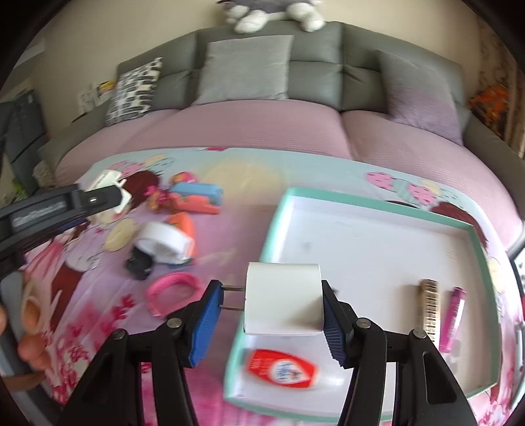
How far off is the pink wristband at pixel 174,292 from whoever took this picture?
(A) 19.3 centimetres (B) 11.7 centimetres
(A)
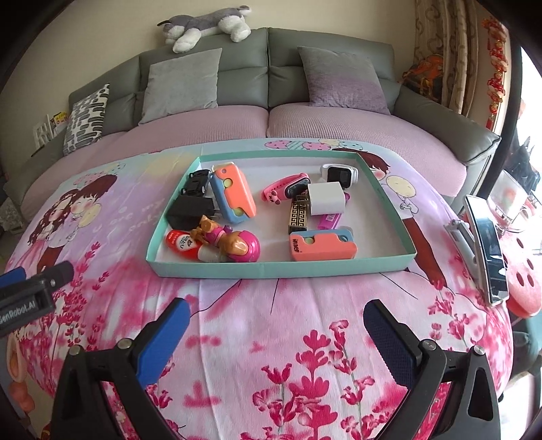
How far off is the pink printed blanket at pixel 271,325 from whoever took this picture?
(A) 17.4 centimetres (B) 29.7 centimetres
(A)
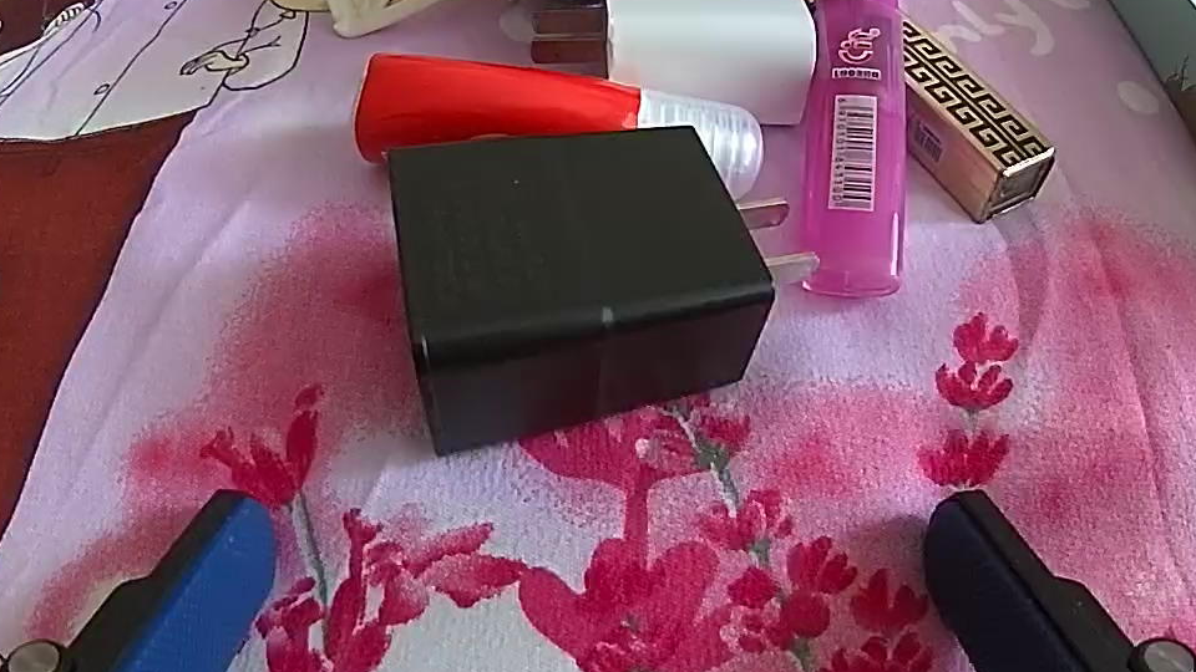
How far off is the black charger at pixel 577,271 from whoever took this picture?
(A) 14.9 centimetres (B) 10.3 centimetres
(B)
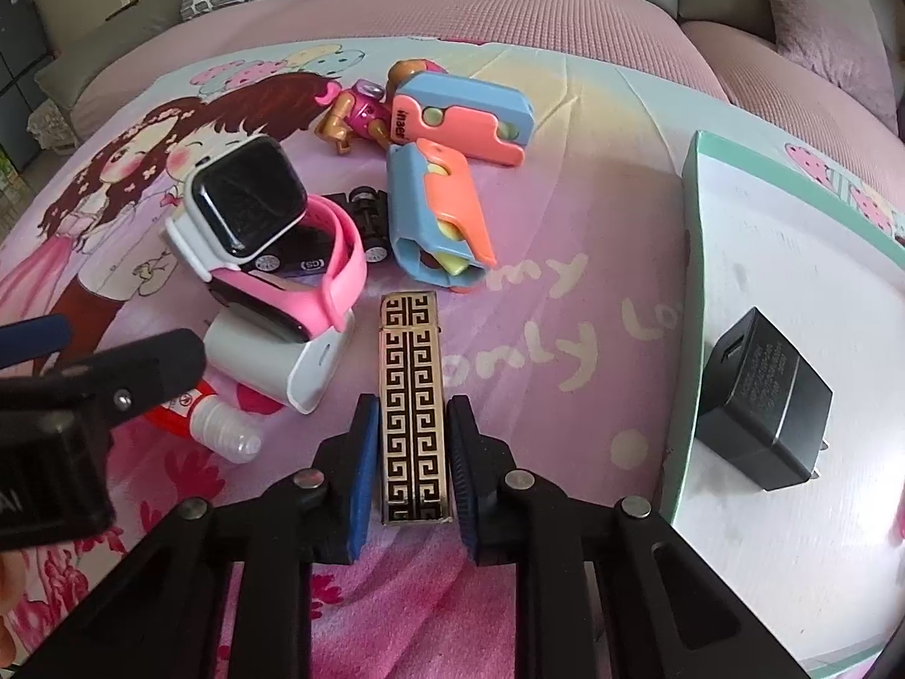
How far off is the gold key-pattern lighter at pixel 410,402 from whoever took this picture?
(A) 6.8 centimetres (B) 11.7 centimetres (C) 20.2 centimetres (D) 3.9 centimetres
(B)
